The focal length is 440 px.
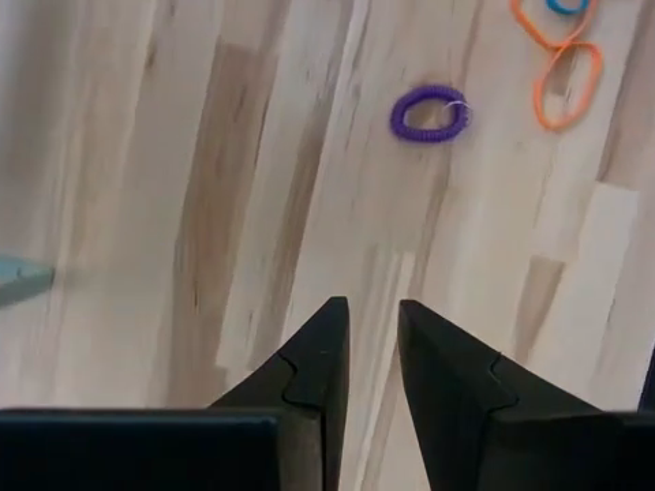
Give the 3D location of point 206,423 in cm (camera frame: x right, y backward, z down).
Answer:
(-0.9, -3.4, 1.4)

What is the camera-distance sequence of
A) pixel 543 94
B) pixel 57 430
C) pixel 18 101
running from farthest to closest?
pixel 543 94
pixel 18 101
pixel 57 430

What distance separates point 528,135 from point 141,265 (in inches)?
12.11

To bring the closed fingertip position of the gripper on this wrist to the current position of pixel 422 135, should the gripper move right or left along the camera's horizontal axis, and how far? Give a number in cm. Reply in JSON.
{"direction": "right", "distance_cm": 5.8}

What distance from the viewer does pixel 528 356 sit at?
0.359m

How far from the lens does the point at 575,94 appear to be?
0.342 meters

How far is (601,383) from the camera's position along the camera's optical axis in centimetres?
36.9

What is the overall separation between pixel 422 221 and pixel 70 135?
0.257 metres

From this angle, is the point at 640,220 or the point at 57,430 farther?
the point at 640,220

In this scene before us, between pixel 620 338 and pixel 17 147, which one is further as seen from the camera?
pixel 620 338

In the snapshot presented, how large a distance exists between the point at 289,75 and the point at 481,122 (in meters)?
0.148

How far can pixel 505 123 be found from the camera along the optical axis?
0.338m

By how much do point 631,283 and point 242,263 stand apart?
32.0 cm

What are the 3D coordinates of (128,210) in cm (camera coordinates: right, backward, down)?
(-14.0, -31.2, -2.5)

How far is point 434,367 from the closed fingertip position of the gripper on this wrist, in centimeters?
3.3

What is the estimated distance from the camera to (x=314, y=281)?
33.3cm

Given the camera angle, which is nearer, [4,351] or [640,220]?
[4,351]

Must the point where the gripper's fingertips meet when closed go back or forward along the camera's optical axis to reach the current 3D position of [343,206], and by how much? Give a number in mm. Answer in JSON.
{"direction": "forward", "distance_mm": 221}

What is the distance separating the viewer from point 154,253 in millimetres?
317

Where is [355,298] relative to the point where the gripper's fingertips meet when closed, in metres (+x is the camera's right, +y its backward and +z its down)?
(0.009, -0.228, 0.020)

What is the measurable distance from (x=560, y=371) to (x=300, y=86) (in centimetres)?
31.0

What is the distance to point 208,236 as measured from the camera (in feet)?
1.052

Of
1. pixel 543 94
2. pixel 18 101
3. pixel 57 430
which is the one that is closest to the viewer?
pixel 57 430

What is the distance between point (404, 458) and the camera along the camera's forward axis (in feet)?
1.164

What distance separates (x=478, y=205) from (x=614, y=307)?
151mm

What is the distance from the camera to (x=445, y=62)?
328 millimetres

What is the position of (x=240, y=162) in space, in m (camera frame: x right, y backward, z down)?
(-0.062, -0.318, -0.059)
